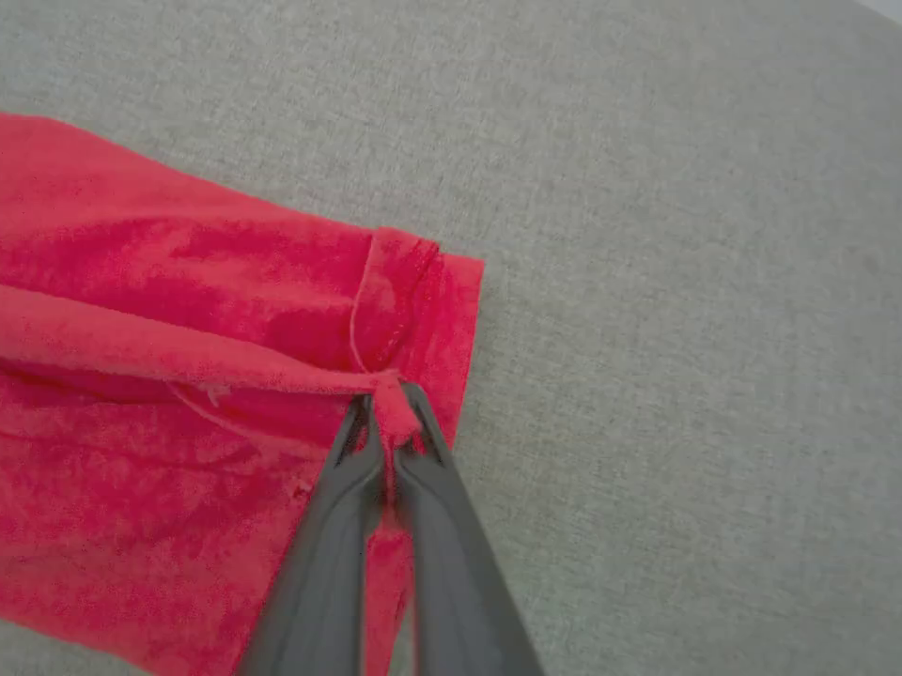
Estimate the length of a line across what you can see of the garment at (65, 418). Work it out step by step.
Physical size: about 14.4 cm
Endpoints: (2, 616), (148, 159)
Apparent size = sqrt((148 - 2)^2 + (616 - 159)^2) = 480 px
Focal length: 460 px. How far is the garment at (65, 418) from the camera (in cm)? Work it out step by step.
Depth = focal length * physical size / apparent size = 460 * 14.4 / 480 = 13.8 cm
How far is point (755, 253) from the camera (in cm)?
17.5
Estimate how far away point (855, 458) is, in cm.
15.8
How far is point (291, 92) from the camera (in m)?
0.172
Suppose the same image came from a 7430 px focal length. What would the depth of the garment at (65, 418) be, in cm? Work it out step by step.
Depth = focal length * physical size / apparent size = 7430 * 14.4 / 480 = 222.9 cm
